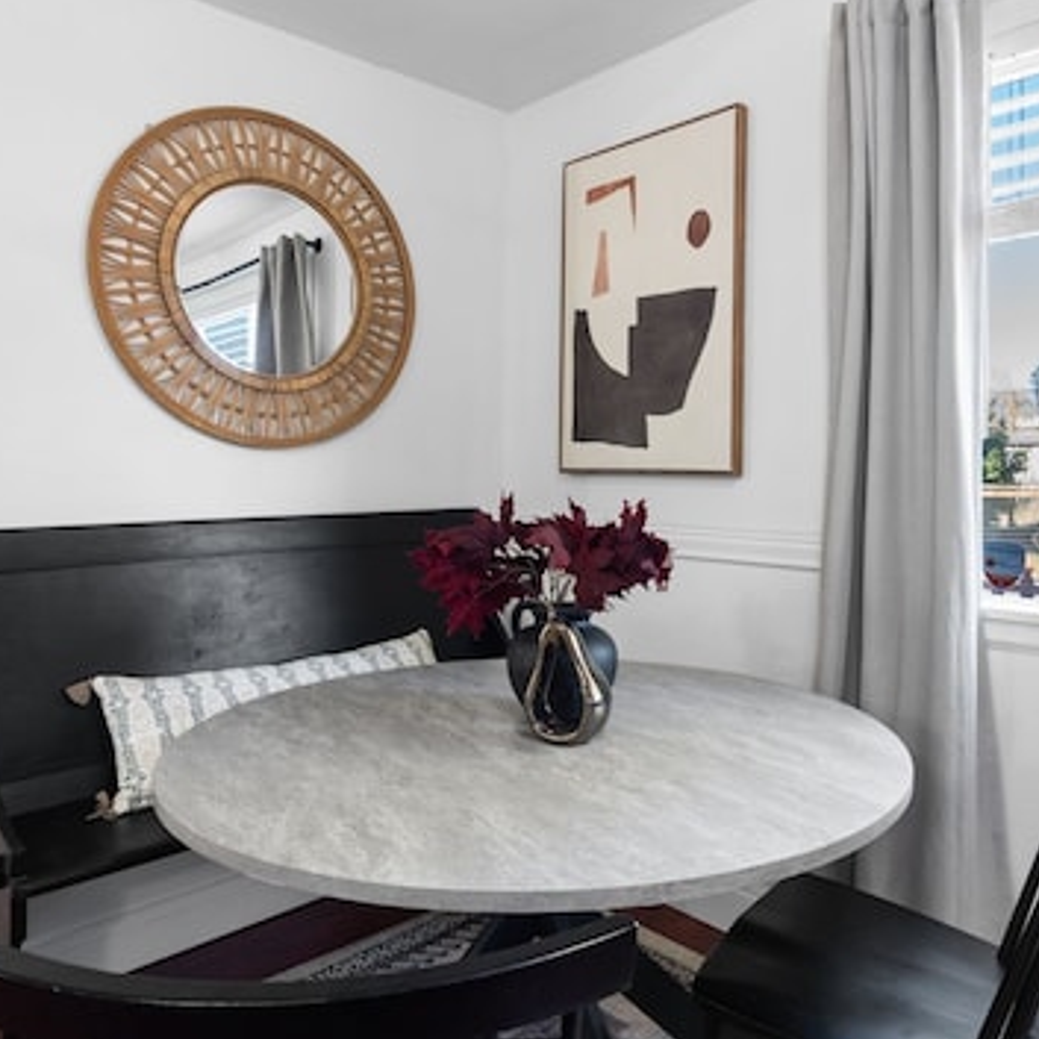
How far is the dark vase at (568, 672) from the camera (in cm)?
150.7
